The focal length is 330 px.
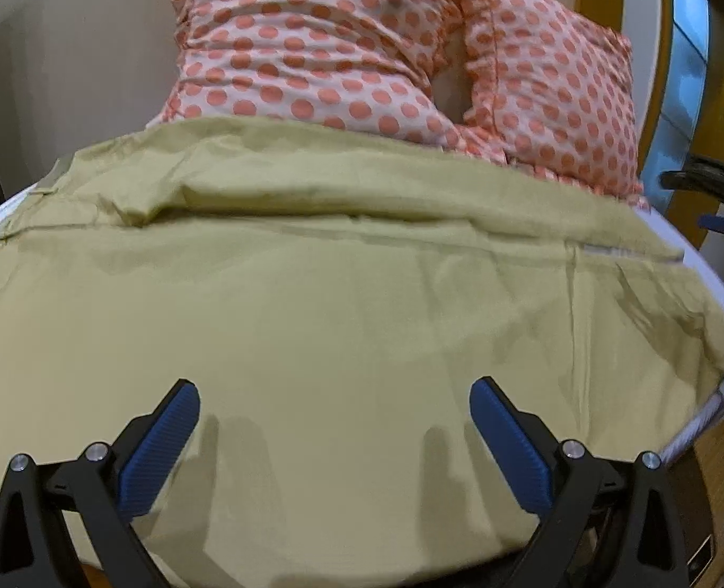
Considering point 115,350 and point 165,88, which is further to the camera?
point 165,88

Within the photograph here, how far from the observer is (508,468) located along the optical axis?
79 mm

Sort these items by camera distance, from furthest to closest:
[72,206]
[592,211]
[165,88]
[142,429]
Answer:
[165,88], [592,211], [72,206], [142,429]

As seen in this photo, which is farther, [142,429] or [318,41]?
[318,41]

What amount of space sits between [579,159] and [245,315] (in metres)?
0.550

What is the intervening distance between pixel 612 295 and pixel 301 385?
261mm

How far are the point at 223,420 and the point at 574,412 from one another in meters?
0.168

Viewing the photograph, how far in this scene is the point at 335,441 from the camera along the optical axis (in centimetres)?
11.8

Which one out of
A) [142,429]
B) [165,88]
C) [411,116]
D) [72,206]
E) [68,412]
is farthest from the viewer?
[165,88]

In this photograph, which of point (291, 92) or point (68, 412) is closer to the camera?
point (68, 412)

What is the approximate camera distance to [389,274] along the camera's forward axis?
0.197 meters

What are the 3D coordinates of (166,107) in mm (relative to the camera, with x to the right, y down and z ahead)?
(-286, -280, 361)

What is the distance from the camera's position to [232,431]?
0.113 meters

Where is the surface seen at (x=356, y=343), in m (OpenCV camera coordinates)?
(-0.002, 0.024, 0.156)

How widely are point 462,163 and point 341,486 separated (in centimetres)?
37.8

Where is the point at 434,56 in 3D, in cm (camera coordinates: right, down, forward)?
(13.4, -40.8, 44.4)

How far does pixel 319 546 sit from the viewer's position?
86 mm

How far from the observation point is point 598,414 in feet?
0.442

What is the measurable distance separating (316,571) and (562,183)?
1.830ft

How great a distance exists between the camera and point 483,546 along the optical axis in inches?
3.51

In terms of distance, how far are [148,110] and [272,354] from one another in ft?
2.023

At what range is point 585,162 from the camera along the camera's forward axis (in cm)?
42.3

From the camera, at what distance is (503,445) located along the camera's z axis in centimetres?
8.4
